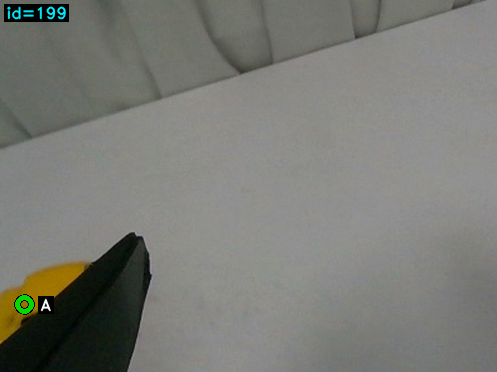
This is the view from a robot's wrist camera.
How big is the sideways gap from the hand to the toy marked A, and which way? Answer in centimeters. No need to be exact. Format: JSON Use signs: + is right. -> {"right_cm": -18}
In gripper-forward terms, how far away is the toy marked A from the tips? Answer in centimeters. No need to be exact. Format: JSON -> {"estimate_cm": 15}
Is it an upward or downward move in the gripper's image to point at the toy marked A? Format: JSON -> {"estimate": "down"}
